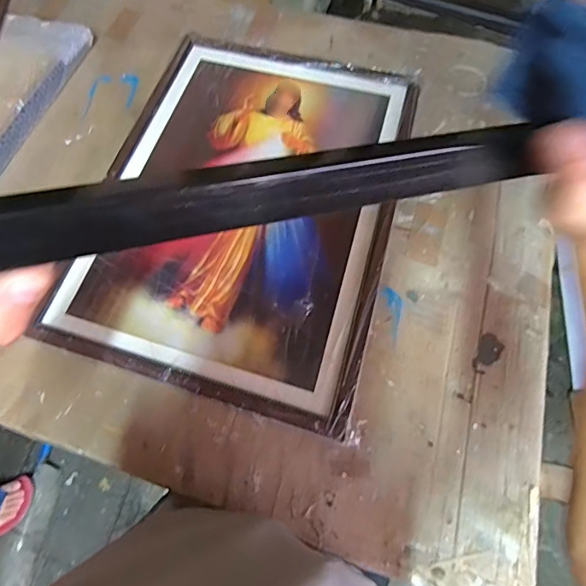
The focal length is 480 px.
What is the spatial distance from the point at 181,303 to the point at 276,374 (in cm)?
17.4

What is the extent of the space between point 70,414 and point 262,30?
31.98 inches

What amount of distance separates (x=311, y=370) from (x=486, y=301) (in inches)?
10.90

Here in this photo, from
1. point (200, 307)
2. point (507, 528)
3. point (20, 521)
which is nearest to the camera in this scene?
point (507, 528)

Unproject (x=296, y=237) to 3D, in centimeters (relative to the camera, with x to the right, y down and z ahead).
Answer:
(0.5, -8.7, 73.4)

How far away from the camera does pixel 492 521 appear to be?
1.998 ft

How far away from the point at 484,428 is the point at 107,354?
1.650ft

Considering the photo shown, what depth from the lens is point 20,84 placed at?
2.739 feet

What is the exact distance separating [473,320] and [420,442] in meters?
0.191

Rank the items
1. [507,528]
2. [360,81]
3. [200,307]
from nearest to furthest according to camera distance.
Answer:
[507,528], [200,307], [360,81]

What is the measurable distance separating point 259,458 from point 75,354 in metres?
0.292

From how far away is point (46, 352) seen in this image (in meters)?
0.674

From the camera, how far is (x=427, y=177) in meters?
0.212

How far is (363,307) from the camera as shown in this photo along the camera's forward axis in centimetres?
69.5

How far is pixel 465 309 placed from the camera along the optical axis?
72.0 cm

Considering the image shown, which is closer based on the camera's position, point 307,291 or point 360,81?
point 307,291

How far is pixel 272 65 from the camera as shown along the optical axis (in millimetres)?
896

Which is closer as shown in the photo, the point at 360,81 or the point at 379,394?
the point at 379,394

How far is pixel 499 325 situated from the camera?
708mm

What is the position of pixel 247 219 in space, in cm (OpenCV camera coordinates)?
(-1.8, -2.9, 18.7)

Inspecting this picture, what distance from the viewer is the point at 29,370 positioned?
67.1 centimetres

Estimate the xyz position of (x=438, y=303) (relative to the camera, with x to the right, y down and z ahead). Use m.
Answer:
(0.210, 0.013, 0.724)

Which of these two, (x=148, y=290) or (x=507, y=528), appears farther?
(x=148, y=290)
